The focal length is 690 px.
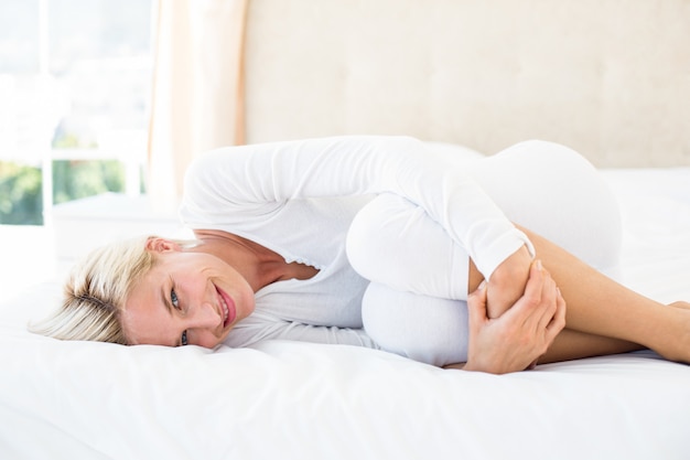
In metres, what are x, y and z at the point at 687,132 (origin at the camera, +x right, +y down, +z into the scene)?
(1.27, -0.36, 2.56)

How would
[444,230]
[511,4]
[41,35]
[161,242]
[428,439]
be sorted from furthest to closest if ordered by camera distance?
[41,35] → [511,4] → [161,242] → [444,230] → [428,439]

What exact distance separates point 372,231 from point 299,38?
75.0 inches

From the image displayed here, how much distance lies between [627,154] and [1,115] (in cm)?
341

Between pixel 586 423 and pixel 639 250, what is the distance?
41.8 inches

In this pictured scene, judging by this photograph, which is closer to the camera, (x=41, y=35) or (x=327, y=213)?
(x=327, y=213)

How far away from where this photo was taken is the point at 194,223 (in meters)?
1.39

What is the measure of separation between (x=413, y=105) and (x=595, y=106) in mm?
688

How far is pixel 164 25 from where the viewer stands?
289 centimetres

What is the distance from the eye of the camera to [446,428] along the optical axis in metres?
0.88

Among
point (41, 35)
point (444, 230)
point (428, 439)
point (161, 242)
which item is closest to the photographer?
point (428, 439)

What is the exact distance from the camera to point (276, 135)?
288cm

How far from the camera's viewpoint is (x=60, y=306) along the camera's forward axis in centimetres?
117

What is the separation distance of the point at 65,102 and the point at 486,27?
2.52 m

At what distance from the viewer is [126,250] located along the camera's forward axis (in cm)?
118

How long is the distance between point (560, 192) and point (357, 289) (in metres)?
0.43

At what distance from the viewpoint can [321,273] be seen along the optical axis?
136 cm

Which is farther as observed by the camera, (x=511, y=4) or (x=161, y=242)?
(x=511, y=4)

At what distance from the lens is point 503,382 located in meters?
0.94

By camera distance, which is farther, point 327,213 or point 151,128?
point 151,128

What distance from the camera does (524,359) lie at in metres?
1.01

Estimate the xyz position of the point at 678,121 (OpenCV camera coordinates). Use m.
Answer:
(1.24, -0.40, 2.57)

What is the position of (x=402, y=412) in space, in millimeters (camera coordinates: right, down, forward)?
(75, 236, 899)
